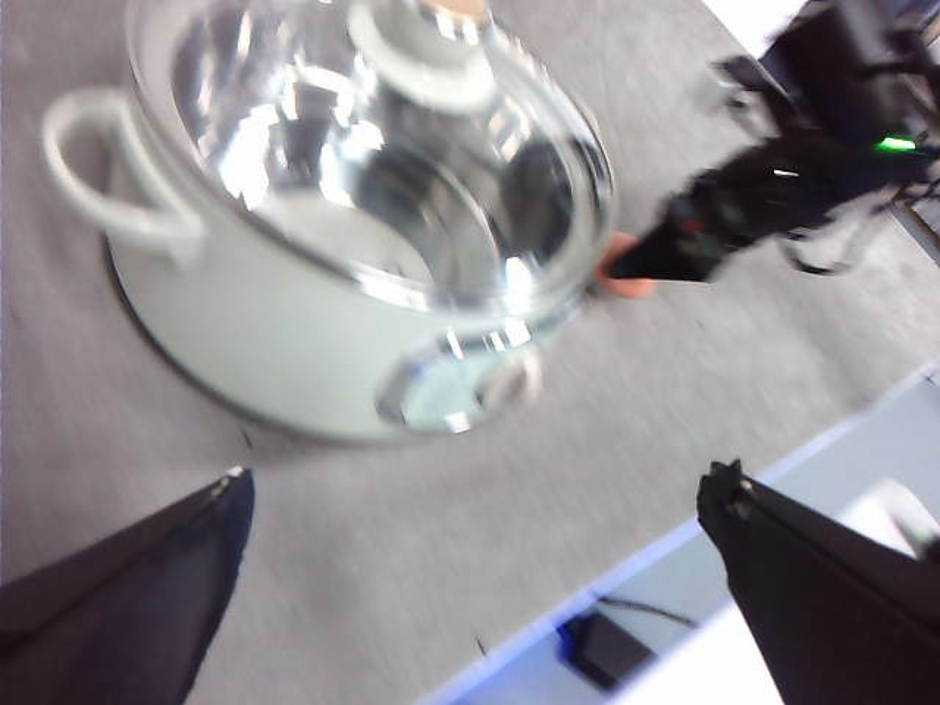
1. Compute the x-y correction (end-effector frame, no approach) needed to point the gripper at the lid at (387,135). Answer in a sentence.
Shift it 5.6 cm left and 5.4 cm up.
2. How far does the hand need to go straight ahead to be even with the lid at (387,135)? Answer in a sentence.
The lid at (387,135) is 30.7 cm ahead.
3. Along the tool's pointing axis, how far past the tip is the pot at (354,212)? Tell me briefly.
33.2 cm forward.
4. Relative to the gripper, how far over to the left or right is the pot at (354,212)? Tell me briefly.
Approximately 8.4 cm left.
5. In the wrist camera, up or down from the end effector centerline, how far is the pot at (354,212)? Answer in a sentence.
Move 0.5 cm up.
